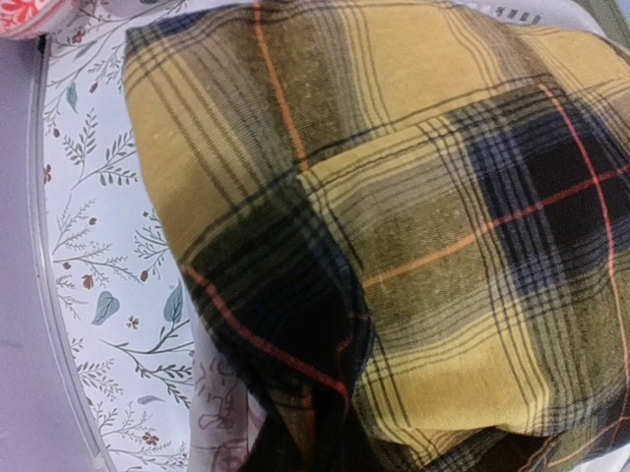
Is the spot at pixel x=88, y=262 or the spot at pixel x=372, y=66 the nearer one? Should be the spot at pixel x=372, y=66.
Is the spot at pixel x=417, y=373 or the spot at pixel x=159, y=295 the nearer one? Should be the spot at pixel x=417, y=373.
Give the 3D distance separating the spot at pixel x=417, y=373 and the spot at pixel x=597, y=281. ~64 mm
